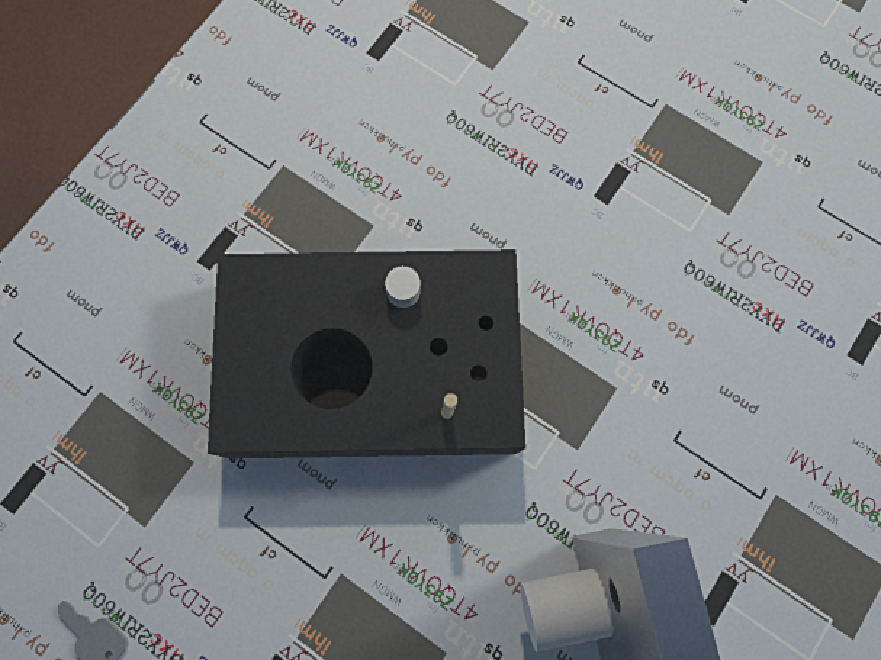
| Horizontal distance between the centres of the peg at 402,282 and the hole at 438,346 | 34 mm |
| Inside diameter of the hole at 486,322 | 8 mm |
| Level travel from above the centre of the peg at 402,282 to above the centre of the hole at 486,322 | 45 mm |
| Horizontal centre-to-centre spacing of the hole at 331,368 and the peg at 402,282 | 53 mm |
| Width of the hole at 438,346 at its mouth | 9 mm |
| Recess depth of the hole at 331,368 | 35 mm |
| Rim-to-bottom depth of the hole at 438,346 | 11 mm |
